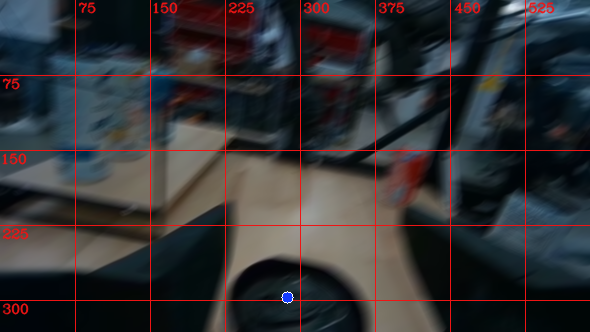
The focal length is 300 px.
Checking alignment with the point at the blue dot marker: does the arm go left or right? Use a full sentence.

Relative to the gripper, the point at the blue dot marker is on the left.

